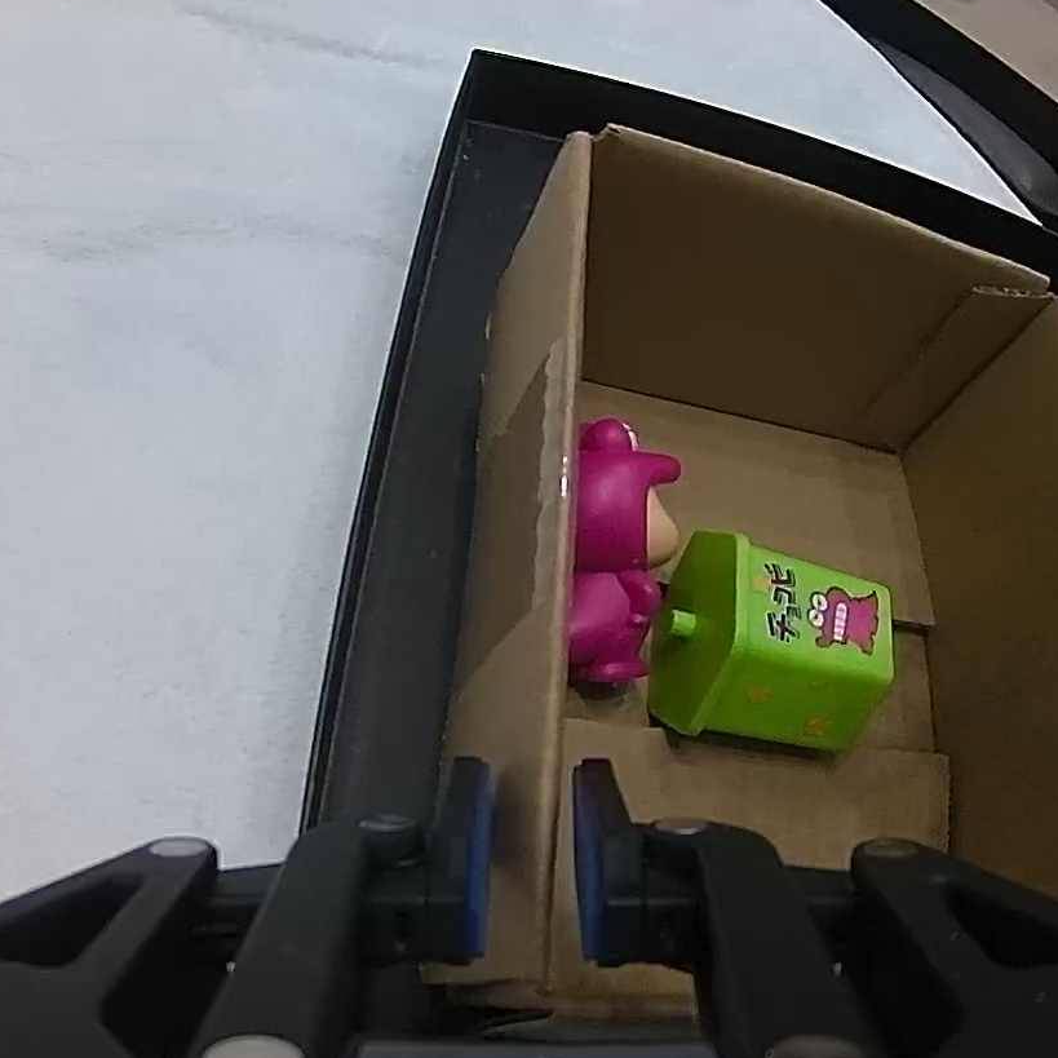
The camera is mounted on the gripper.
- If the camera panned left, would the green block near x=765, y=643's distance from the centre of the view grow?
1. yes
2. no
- 1
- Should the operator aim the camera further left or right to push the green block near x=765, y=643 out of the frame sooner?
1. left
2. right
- 1
